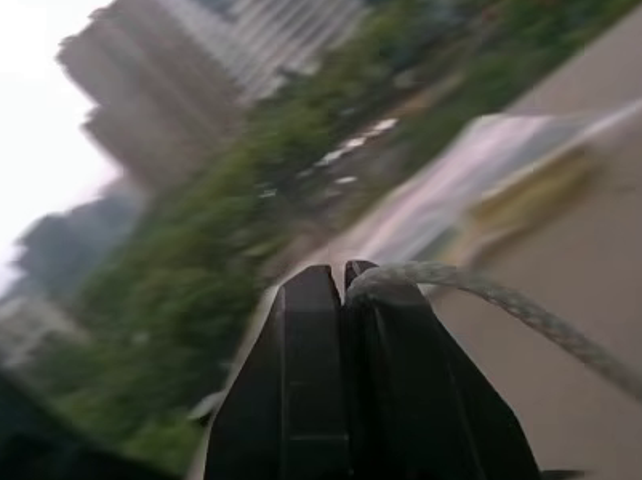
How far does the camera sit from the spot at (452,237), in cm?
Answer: 39.1 cm
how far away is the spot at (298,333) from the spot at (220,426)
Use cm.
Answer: 1.3 cm
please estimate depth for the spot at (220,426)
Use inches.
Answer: 2.6 in
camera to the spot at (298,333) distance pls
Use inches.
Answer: 2.9 in
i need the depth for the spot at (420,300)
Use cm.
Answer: 7.9 cm
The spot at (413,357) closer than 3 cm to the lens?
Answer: no
